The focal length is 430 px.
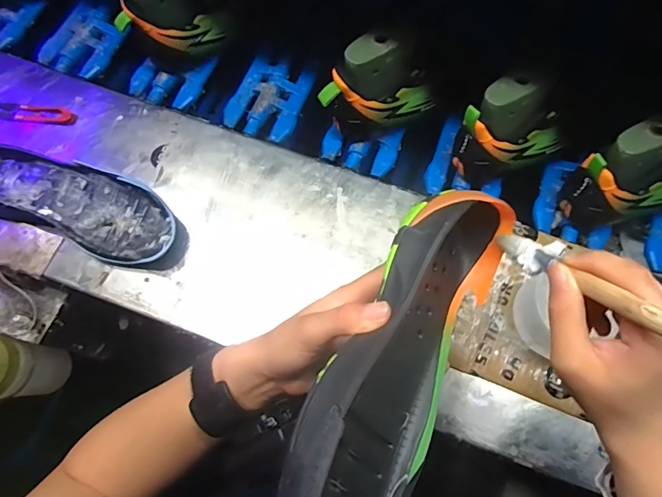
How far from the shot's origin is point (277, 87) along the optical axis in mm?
595

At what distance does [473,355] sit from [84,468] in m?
0.349

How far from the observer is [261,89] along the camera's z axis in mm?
590

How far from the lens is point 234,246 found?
0.492 m

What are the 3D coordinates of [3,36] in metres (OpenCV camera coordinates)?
(-0.470, -0.305, 0.642)

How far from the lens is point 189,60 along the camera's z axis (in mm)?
621

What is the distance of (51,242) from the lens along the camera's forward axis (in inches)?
19.17

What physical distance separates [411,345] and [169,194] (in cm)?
35.3

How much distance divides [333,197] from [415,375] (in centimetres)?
26.8

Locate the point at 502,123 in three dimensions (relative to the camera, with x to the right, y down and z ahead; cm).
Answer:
(18.3, -13.2, 45.3)

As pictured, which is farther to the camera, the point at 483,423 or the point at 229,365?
the point at 483,423

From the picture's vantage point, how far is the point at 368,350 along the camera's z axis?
0.229 m

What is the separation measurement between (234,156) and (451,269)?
12.53 inches

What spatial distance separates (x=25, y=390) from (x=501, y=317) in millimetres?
563

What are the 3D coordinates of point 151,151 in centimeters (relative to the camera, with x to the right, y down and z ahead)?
(-21.5, -11.6, 52.9)

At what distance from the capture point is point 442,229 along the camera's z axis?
0.266 meters

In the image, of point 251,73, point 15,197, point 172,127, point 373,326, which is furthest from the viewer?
point 251,73

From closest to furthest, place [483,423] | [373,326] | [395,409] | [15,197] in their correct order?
[373,326], [395,409], [483,423], [15,197]

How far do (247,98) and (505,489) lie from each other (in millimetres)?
1076

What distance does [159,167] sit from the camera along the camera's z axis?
1.722 feet

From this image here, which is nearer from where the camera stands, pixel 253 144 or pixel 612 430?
pixel 612 430

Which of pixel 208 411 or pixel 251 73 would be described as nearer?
pixel 208 411

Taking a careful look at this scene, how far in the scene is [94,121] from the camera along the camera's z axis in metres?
0.545
